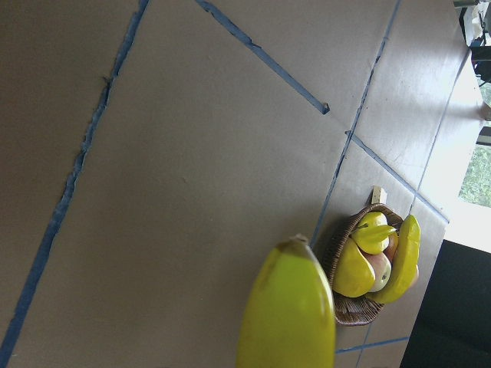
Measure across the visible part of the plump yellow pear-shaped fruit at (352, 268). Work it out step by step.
True size ~ 6.3 cm
Endpoints: (338, 264), (374, 275)
Size in pixels = sqrt((374 - 338)**2 + (275 - 264)**2) = 38 px
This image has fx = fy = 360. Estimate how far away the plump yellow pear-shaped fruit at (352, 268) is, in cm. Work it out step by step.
Depth = focal length * true size / size in pixels = 360 * 6.3 / 38 = 59.7 cm
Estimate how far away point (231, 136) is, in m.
0.401
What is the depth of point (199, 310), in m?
0.428
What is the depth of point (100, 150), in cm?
29.9
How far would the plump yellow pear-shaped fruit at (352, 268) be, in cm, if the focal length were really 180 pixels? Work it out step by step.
Depth = focal length * true size / size in pixels = 180 * 6.3 / 38 = 29.8 cm
